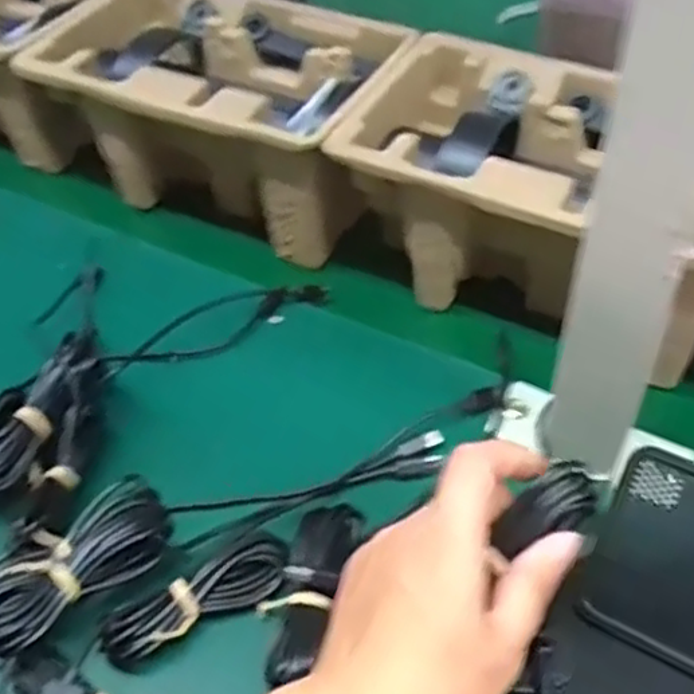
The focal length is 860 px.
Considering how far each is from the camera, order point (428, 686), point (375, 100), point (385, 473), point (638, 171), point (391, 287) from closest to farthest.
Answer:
point (428, 686), point (638, 171), point (385, 473), point (375, 100), point (391, 287)

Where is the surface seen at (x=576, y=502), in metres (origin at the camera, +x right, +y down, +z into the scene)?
(0.091, 0.062, 0.342)

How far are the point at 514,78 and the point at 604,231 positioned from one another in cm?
20.0

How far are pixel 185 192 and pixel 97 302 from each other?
0.441ft

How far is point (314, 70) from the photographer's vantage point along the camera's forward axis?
0.543m

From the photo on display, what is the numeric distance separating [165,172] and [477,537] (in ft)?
1.192

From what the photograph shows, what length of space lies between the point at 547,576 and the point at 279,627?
12.8 cm

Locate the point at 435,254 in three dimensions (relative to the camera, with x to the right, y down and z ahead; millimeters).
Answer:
(51, -53, 489)

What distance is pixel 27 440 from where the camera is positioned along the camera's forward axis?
16.76 inches

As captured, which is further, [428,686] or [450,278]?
[450,278]

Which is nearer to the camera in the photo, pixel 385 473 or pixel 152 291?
pixel 385 473

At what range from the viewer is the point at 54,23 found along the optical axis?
56.4 centimetres

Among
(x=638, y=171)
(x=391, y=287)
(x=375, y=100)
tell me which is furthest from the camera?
(x=391, y=287)

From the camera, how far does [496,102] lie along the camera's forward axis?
1.670 feet

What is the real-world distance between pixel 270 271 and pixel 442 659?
360 mm

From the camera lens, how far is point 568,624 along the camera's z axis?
366mm

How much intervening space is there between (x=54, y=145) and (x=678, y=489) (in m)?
0.476

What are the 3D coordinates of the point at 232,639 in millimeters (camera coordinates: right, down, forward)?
(-51, 130, 388)

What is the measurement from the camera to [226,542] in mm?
416

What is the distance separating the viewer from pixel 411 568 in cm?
30.6

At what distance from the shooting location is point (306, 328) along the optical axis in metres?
0.522

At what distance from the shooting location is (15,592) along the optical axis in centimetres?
37.3

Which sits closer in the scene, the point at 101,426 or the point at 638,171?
the point at 638,171
